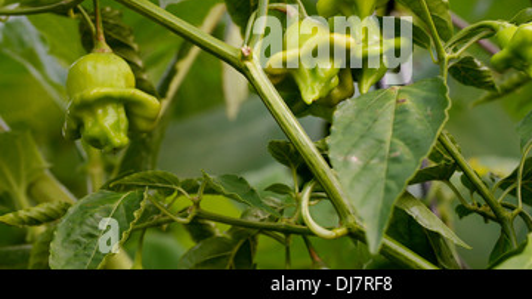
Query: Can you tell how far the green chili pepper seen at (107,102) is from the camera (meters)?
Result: 0.548 m
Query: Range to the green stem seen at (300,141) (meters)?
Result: 0.495 m
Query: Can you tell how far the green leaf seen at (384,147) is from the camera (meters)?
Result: 0.462 m
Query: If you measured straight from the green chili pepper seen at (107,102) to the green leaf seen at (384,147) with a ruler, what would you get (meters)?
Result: 0.162 m
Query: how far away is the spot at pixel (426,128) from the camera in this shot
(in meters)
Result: 0.465 m
